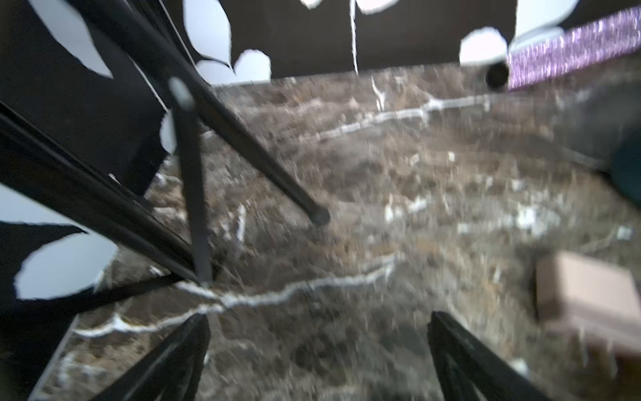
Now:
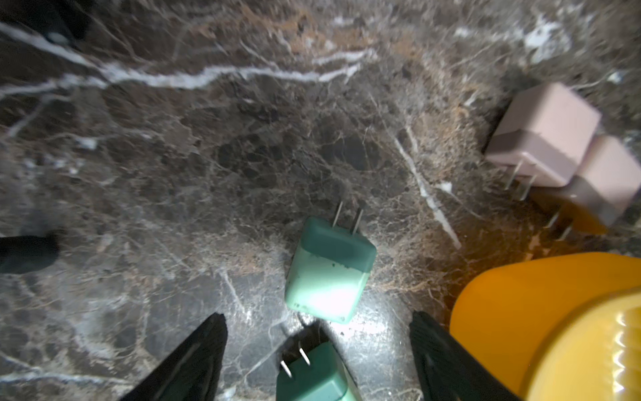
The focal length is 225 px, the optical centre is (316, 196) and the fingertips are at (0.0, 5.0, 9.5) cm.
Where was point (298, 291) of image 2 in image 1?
out of view
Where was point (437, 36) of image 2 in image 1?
[445, 232]
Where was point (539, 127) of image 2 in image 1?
[573, 293]
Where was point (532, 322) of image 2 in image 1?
out of view
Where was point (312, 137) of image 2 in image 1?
[370, 328]
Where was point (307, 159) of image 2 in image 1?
[370, 350]
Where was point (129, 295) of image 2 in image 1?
out of view
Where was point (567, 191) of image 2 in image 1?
out of view
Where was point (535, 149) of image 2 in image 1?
[584, 313]
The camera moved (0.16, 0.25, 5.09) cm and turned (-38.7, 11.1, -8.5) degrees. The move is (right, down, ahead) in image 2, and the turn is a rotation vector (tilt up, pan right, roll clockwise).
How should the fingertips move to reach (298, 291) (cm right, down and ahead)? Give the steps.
Match in image 1: out of view, so can't triangulate
Estimated depth: about 11.9 cm
Right of the camera: about -0.9 cm
Down from the camera: about 4.7 cm
Offset = (right, down, depth) - fingertips = (-0.9, 4.7, 11.9) - (0.0, 5.0, 9.5) = (-0.9, -0.3, 2.4) cm
Between the fingers? no
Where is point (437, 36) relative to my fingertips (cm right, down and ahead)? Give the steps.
Match in image 1: (445, 232)
Lens distortion: small, but non-square pixels can throw off triangulation
Estimated depth: about 14.2 cm
Right of the camera: about 7.7 cm
Down from the camera: about -9.5 cm
Offset = (right, down, depth) - fingertips = (7.7, -9.5, 14.2) - (0.0, 5.0, 9.5) = (7.7, -14.5, 4.7) cm
Between the fingers? no
